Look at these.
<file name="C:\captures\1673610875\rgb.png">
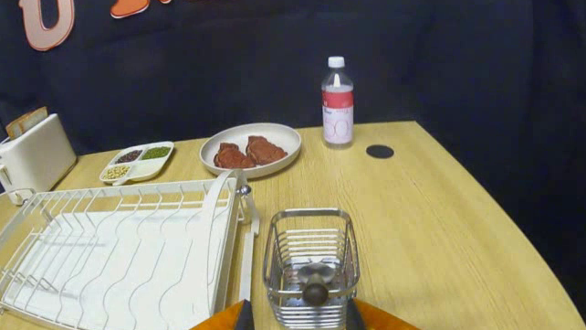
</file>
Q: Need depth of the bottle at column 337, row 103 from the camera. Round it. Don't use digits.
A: fifty-two centimetres
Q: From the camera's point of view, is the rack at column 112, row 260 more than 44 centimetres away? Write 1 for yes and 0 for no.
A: 0
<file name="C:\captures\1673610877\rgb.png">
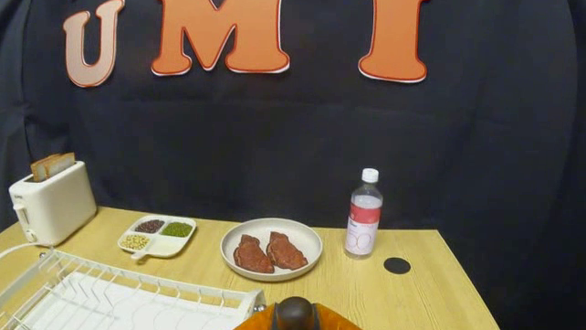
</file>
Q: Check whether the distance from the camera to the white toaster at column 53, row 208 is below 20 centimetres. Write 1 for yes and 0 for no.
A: 0
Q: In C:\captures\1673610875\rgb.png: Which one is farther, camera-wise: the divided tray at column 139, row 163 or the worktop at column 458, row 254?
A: the divided tray
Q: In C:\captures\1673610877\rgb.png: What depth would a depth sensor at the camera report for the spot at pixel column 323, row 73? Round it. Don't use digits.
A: sixty centimetres
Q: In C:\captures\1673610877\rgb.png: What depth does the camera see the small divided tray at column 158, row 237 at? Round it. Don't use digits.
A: fifty-six centimetres
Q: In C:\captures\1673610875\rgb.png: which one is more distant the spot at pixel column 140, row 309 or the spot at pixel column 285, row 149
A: the spot at pixel column 285, row 149
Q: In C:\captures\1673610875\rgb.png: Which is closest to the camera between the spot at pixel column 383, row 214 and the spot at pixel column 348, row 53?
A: the spot at pixel column 383, row 214
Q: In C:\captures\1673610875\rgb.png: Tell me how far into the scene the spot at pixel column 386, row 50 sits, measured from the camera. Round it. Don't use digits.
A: sixty-one centimetres
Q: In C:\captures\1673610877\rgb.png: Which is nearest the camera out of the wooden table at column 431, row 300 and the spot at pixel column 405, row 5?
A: the wooden table at column 431, row 300
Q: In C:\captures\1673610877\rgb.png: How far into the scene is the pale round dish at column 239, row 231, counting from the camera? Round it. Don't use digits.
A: sixty centimetres
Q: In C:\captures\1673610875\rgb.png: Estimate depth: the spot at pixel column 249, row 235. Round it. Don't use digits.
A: thirty-five centimetres
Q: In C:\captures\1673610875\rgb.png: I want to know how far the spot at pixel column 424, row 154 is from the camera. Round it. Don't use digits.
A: fifty-three centimetres
